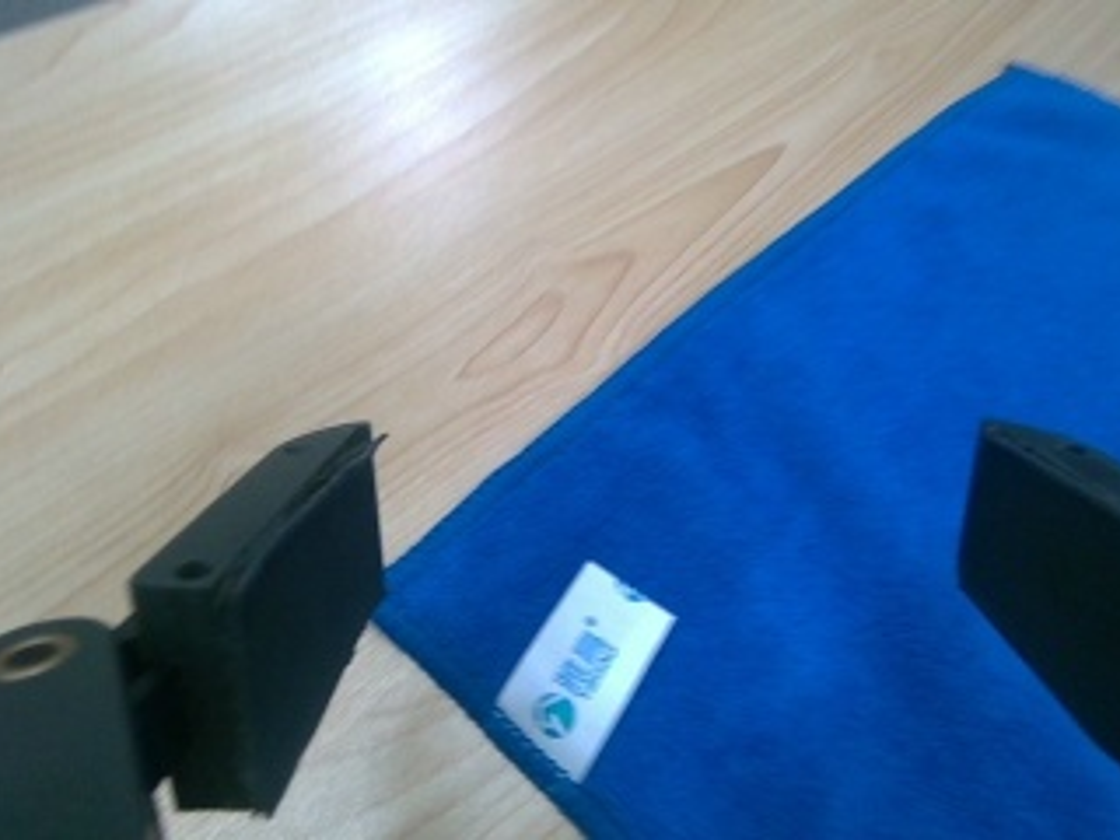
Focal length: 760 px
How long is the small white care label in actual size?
around 35 millimetres

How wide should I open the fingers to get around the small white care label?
around 22 millimetres

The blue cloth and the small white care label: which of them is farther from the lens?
the blue cloth

